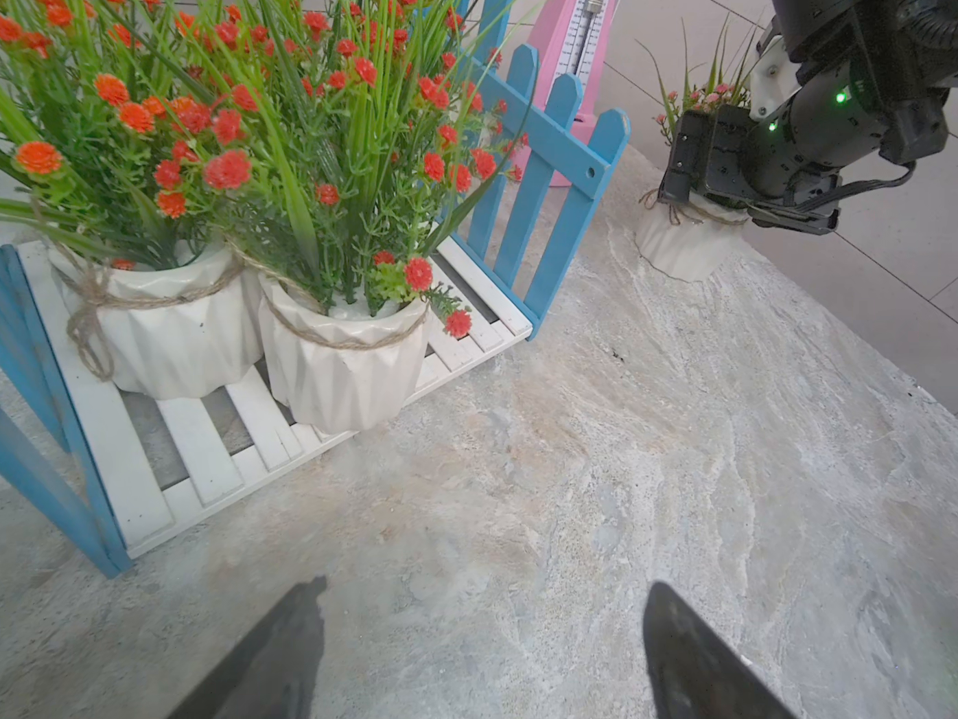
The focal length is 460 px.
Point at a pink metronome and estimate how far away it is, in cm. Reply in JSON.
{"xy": [572, 29], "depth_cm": 42.4}
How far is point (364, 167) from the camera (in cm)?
16.8
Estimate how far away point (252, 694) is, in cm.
6.6
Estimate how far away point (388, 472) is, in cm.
26.7
